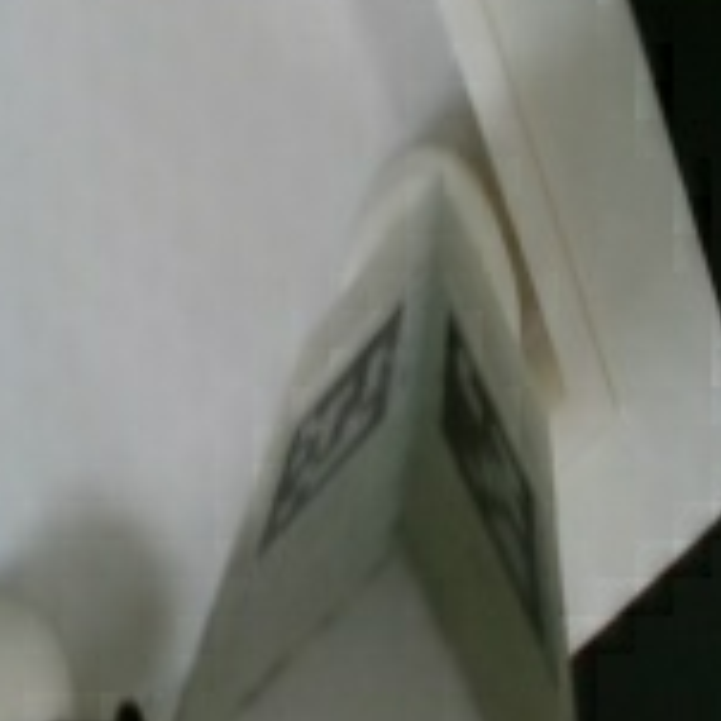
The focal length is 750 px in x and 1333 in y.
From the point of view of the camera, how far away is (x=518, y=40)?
12.8 cm

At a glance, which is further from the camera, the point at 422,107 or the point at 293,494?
the point at 422,107

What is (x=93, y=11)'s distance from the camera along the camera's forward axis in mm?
158

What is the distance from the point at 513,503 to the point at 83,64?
109 mm

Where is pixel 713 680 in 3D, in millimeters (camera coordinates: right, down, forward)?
(83, 42, 173)

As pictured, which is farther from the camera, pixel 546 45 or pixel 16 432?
pixel 16 432

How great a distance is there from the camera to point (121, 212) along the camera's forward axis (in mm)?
164

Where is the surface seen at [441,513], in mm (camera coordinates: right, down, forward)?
(8, 8, 74)

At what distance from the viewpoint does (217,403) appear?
0.554 ft

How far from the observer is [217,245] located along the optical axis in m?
0.164

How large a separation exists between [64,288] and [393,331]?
0.096 metres

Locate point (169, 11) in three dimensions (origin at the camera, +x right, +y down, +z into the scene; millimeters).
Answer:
(-38, -40, 157)

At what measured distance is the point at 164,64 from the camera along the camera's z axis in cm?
15.9

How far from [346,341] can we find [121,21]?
0.080 m

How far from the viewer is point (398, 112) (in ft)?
0.512

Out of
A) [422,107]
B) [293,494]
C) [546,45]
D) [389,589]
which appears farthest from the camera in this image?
[422,107]

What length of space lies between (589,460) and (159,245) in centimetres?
9.3

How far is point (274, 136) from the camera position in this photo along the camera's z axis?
159mm

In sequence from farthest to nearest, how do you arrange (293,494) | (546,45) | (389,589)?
(546,45), (293,494), (389,589)

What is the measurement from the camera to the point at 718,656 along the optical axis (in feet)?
0.563

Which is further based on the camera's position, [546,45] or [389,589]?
[546,45]
